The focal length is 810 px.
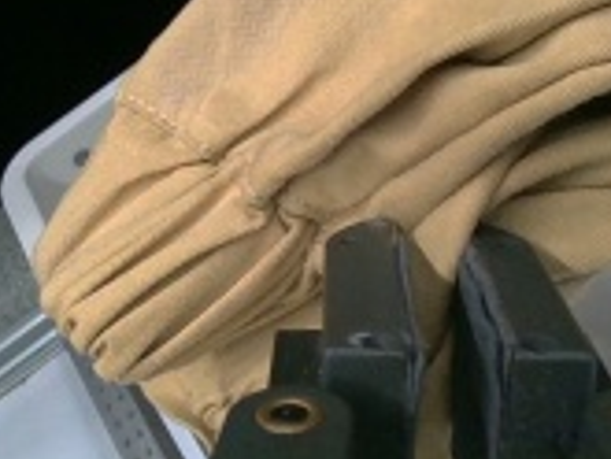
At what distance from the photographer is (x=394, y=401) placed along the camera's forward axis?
78 millimetres

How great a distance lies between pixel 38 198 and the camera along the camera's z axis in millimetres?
271

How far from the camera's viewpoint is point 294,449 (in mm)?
66

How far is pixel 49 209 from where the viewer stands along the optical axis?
27.1cm

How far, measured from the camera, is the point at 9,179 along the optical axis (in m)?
0.275

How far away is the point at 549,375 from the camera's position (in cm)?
7.5

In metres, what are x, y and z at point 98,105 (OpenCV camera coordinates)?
(-0.071, -0.043, 0.280)

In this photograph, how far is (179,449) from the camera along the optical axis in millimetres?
297

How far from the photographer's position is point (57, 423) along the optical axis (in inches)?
12.63

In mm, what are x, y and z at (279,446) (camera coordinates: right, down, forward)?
(-2, 18, 66)

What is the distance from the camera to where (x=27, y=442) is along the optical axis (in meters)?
0.320

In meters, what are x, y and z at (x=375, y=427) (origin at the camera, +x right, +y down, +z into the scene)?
(0.007, 0.019, 0.078)
